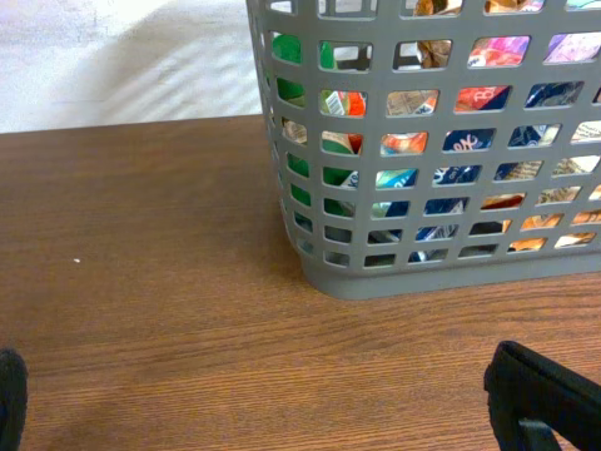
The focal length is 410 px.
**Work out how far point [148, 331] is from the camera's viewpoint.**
Approx. 291 millimetres

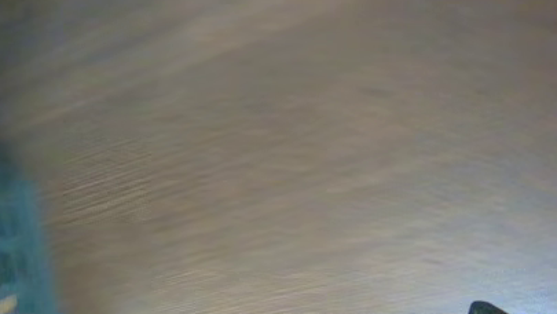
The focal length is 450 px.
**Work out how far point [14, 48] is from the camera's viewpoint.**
Approx. 410 millimetres

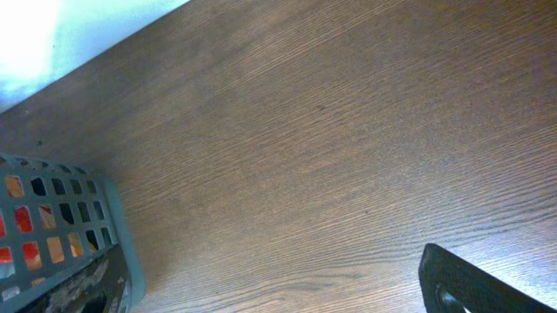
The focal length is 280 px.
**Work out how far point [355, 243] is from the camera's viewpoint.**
Approx. 325 millimetres

